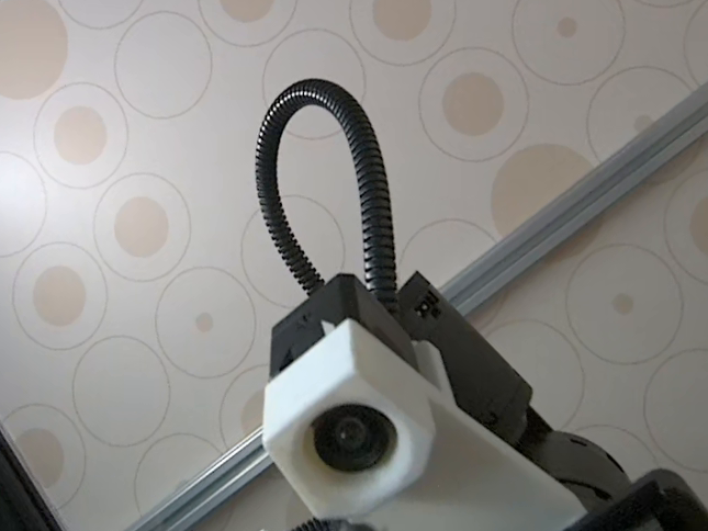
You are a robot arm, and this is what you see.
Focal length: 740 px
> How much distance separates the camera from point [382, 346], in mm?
187 mm or so.
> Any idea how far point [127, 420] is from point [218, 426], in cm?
My estimate is 9.4 cm.
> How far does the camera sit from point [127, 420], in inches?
It's about 29.7 in away.
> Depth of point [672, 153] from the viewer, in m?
Point [672, 153] sits about 0.708 m away.
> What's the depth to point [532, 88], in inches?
Somewhere near 28.5 in.
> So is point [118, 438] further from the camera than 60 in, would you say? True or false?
False
